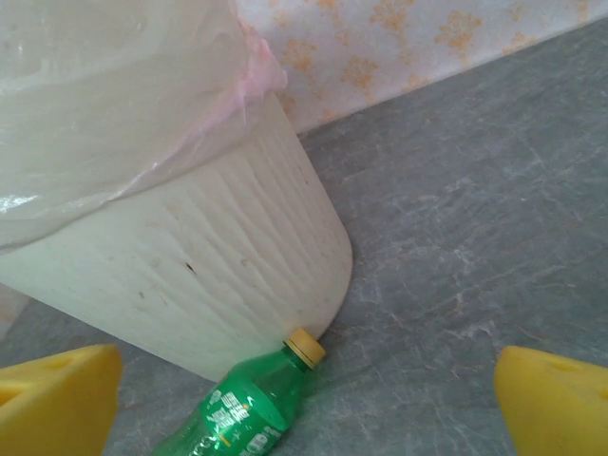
The gripper-frame vertical offset from the gripper line to the green bottle comes out to 15.5cm down.
To line up with the green bottle, the gripper must shift left.
For the fingertips to be even with the faintly ribbed cream bin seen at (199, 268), the arm must advance 12.3cm.
Compared with the fingertips, the faintly ribbed cream bin sits off to the side by 6.6cm left.
